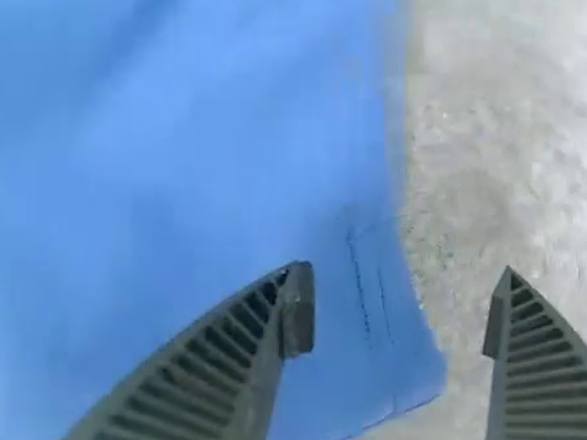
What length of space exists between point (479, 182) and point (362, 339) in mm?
71

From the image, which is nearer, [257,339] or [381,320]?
[257,339]

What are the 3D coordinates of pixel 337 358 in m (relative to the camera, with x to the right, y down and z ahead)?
(0.015, 0.047, 0.203)

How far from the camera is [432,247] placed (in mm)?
210

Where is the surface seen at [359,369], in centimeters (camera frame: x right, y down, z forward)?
(2.3, 5.1, 20.5)

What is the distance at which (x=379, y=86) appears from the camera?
0.198 m

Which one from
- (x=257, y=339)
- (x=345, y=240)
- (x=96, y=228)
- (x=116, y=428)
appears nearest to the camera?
(x=116, y=428)

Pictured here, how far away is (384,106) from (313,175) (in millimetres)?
35

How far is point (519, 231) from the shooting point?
0.220m

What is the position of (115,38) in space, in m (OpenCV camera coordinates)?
(-0.051, -0.052, 0.173)

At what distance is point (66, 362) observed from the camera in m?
0.179

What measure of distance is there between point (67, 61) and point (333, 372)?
12.6cm

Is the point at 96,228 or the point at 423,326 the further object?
the point at 423,326

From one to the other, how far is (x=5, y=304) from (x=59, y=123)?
51 millimetres

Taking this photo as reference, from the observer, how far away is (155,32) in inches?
6.93

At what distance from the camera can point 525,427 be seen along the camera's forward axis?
0.084 metres

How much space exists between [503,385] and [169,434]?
51 mm

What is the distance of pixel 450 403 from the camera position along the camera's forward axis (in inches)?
8.57

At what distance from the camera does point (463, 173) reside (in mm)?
211

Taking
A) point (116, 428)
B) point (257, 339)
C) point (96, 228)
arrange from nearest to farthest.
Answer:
point (116, 428) → point (257, 339) → point (96, 228)

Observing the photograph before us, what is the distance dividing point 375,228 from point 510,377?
0.361ft

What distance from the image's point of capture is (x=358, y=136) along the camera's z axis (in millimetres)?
197

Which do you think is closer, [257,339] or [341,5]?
[257,339]
